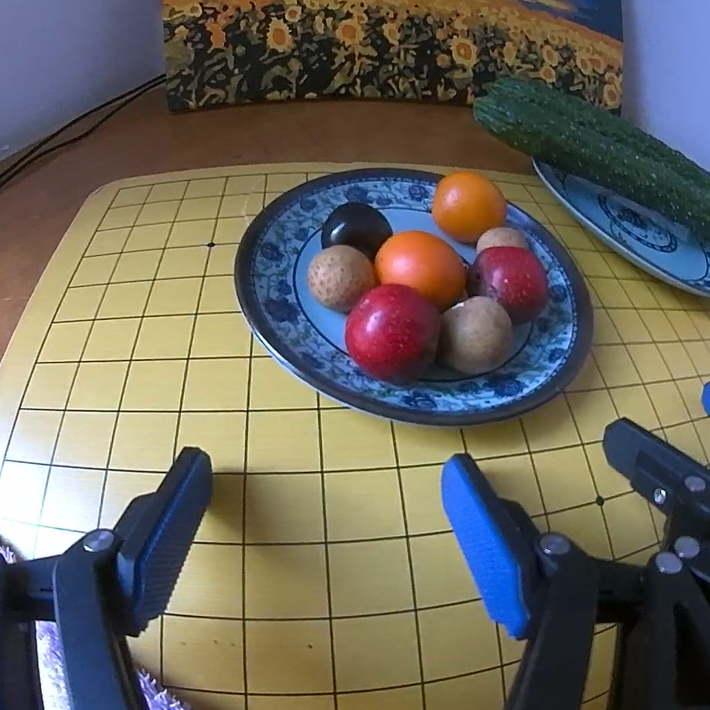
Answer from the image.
As the camera sees it, getting the blue-rimmed plate at pixel x=301, y=334 to the yellow grid board at pixel x=325, y=622 takes a move of 8 millimeters to the right, 79 millimeters down and 52 millimeters back.
Vertical direction in the photo, the fruit at pixel x=393, y=327 to the yellow grid board at pixel x=325, y=622: down.
